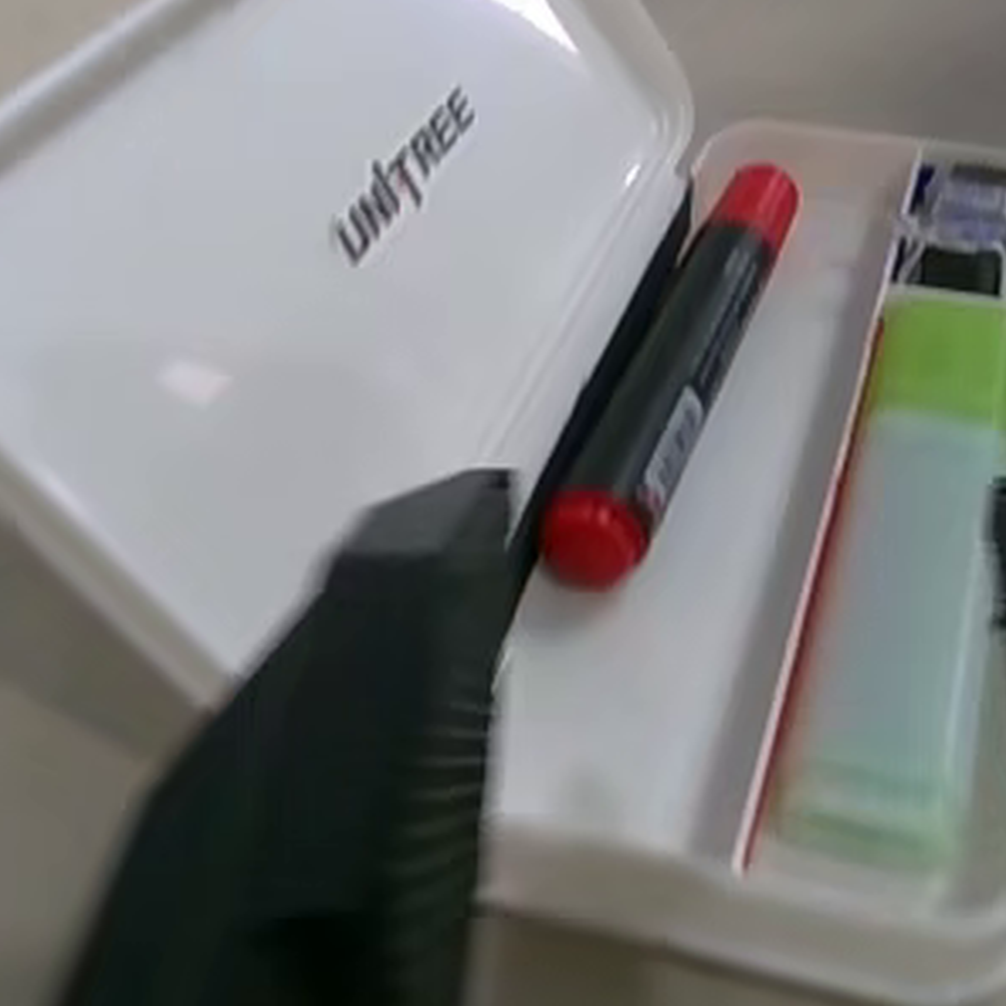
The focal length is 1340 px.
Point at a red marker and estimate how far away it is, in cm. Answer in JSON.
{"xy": [675, 374], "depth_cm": 22.9}
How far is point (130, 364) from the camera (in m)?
0.162
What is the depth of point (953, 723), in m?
0.181
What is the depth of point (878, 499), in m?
0.214
